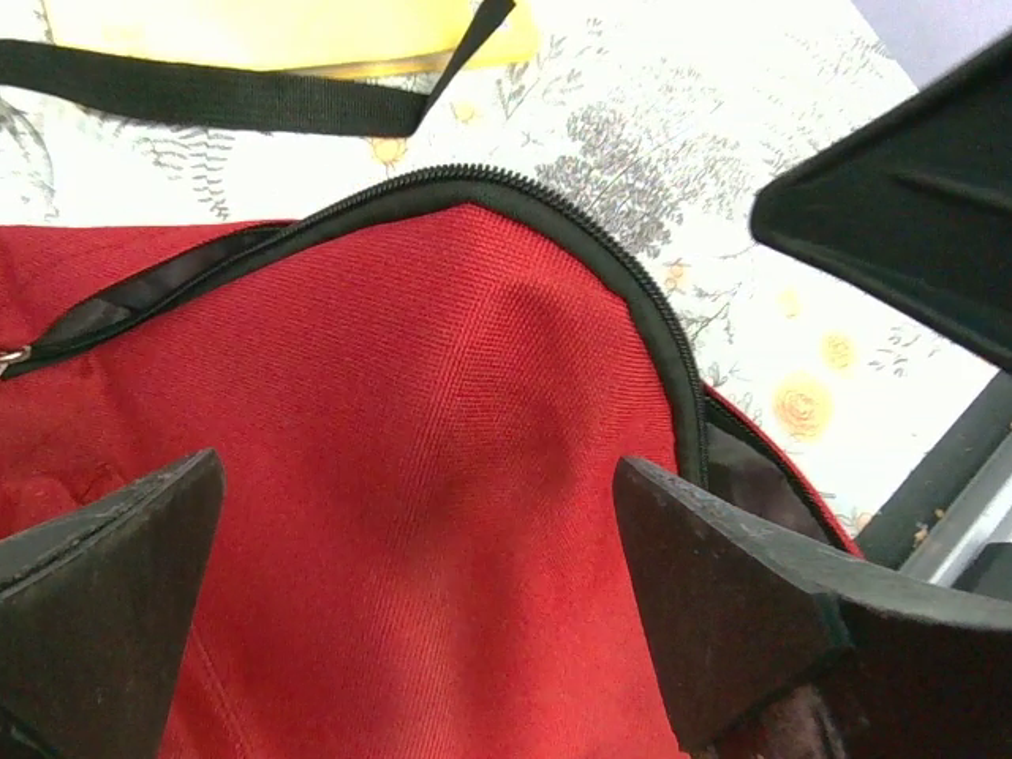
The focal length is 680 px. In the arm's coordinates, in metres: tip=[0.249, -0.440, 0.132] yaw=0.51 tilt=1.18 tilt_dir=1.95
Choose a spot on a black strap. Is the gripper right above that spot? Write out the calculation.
Black strap: at (173, 94)
Spot straight below the gripper: (400, 478)
Offset right in the image: about -0.070 m
Offset up in the image: about 0.166 m
Image right, in the arm's axes = (cos(yaw), sin(yaw)) = (cos(0.51), sin(0.51)) = (0.873, 0.488)
Image up, in the arm's axes = (-sin(yaw), cos(yaw)) = (-0.488, 0.873)
Move = offset right * image right + offset up * image up = -0.070 * (0.873, 0.488) + 0.166 * (-0.488, 0.873) = (-0.142, 0.111) m
Target = tip + move = (0.249, -0.440) + (-0.142, 0.111) = (0.107, -0.329) m
Length of the move = sqrt((-0.142)^2 + 0.111^2) = 0.180 m
Lined up (within 0.02 m)? 0.180 >= 0.02, so no
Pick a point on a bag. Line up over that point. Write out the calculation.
Bag: at (415, 351)
Spot straight below the gripper: (400, 478)
Offset right in the image: about -0.001 m
Offset up in the image: about 0.026 m
Image right, in the arm's axes = (cos(yaw), sin(yaw)) = (cos(0.51), sin(0.51)) = (0.873, 0.488)
Image up, in the arm's axes = (-sin(yaw), cos(yaw)) = (-0.488, 0.873)
Move = offset right * image right + offset up * image up = -0.001 * (0.873, 0.488) + 0.026 * (-0.488, 0.873) = (-0.014, 0.022) m
Target = tip + move = (0.249, -0.440) + (-0.014, 0.022) = (0.235, -0.418) m
Length of the move = sqrt((-0.014)^2 + 0.022^2) = 0.026 m
Lined up before the move (within 0.02 m)? 0.026 >= 0.02, so no
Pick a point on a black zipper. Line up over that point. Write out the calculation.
Black zipper: at (10, 362)
Spot straight below the gripper: (400, 478)
Offset right in the image: about -0.103 m
Offset up in the image: about 0.041 m
Image right, in the arm's axes = (cos(yaw), sin(yaw)) = (cos(0.51), sin(0.51)) = (0.873, 0.488)
Image up, in the arm's axes = (-sin(yaw), cos(yaw)) = (-0.488, 0.873)
Move = offset right * image right + offset up * image up = -0.103 * (0.873, 0.488) + 0.041 * (-0.488, 0.873) = (-0.110, -0.014) m
Target = tip + move = (0.249, -0.440) + (-0.110, -0.014) = (0.139, -0.454) m
Length of the move = sqrt((-0.110)^2 + (-0.014)^2) = 0.111 m
Lined up before the move (within 0.02 m)? 0.111 >= 0.02, so no
